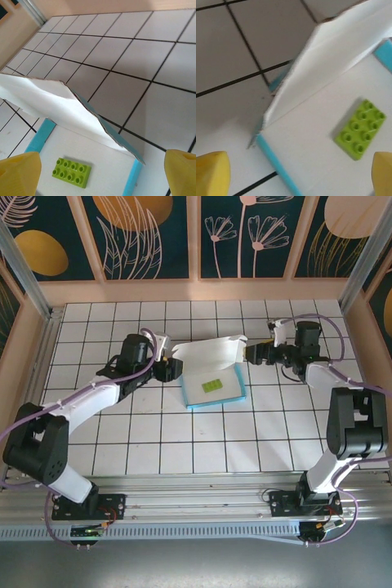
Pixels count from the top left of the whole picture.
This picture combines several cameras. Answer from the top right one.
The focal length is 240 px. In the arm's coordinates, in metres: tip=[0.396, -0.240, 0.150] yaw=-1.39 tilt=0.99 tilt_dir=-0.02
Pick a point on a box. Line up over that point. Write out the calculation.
Box: pixel (310, 154)
Where the gripper would land: (252, 187)
Error right in the picture ~ 0.055 m
Error up in the picture ~ 0.032 m
Picture right, in the arm's axes = (cos(yaw), sin(yaw)) = (cos(-1.39), sin(-1.39)) = (0.180, -0.984)
Picture up, in the arm's axes = (-sin(yaw), cos(yaw)) = (0.984, 0.180)
Move = error right * picture right + error up * picture up = 0.055 * (0.180, -0.984) + 0.032 * (0.984, 0.180) = (0.041, -0.048) m
New position = tip + move = (0.396, -0.240) + (0.041, -0.048) = (0.437, -0.288) m
Length of the move = sqrt(0.041**2 + (-0.048)**2) = 0.063 m
Lined up already (within 0.02 m)? 0.063 >= 0.02, so no
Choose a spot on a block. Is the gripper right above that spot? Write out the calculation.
Block: pixel (360, 128)
Where the gripper would land: (252, 187)
Error right in the picture ~ 0.109 m
Error up in the picture ~ 0.059 m
Picture right, in the arm's axes = (cos(yaw), sin(yaw)) = (cos(-1.39), sin(-1.39)) = (0.180, -0.984)
Picture up, in the arm's axes = (-sin(yaw), cos(yaw)) = (0.984, 0.180)
Move = error right * picture right + error up * picture up = 0.109 * (0.180, -0.984) + 0.059 * (0.984, 0.180) = (0.078, -0.097) m
New position = tip + move = (0.396, -0.240) + (0.078, -0.097) = (0.474, -0.337) m
Length of the move = sqrt(0.078**2 + (-0.097)**2) = 0.124 m
Lined up (within 0.02 m)? 0.124 >= 0.02, so no
